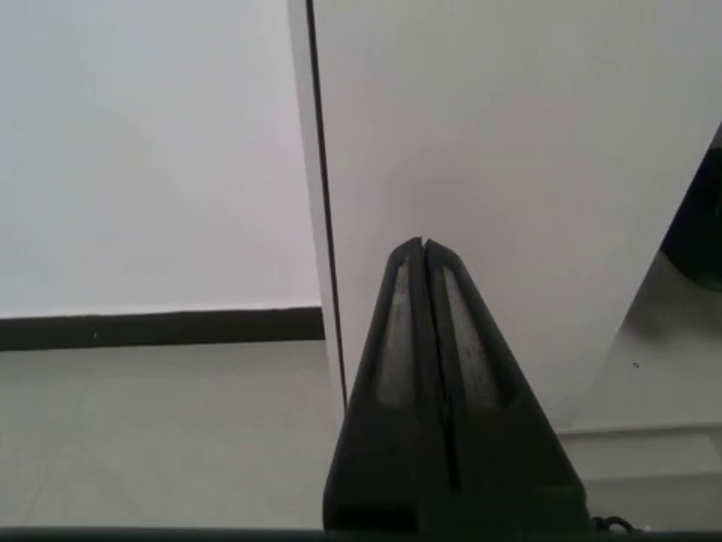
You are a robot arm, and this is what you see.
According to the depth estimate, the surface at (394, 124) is twenty-five centimetres from the camera.
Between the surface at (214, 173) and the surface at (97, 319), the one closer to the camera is the surface at (214, 173).
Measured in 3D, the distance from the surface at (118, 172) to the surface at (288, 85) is twenty-three centimetres.
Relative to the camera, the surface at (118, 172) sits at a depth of fifty-eight centimetres.
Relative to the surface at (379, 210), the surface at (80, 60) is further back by twenty-two centimetres.
